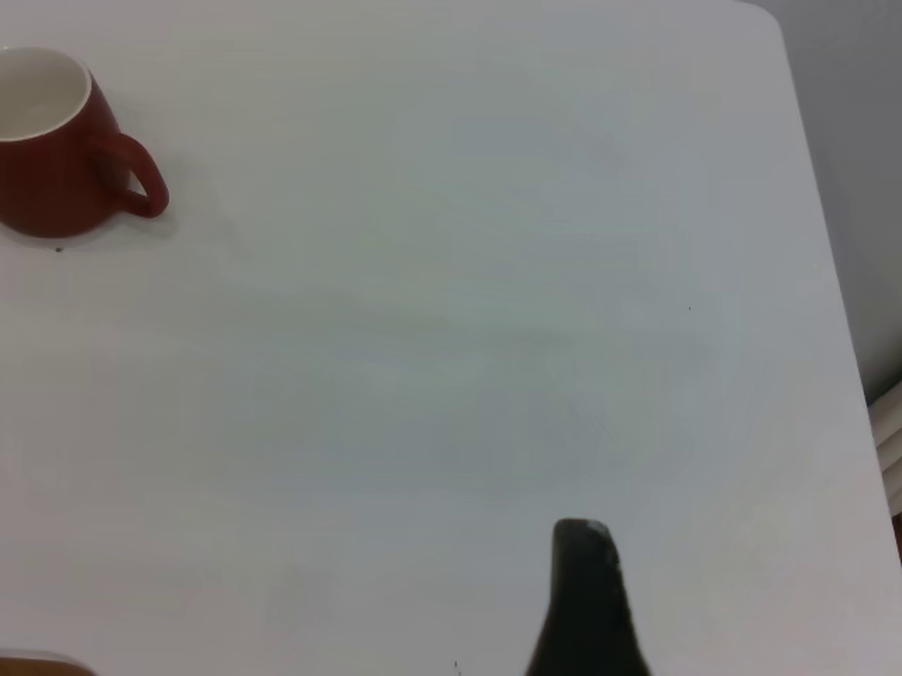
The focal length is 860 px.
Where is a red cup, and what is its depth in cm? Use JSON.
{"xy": [66, 161], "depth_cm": 49.3}
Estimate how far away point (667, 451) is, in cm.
51.7
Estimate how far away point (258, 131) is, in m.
0.611
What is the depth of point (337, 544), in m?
0.472
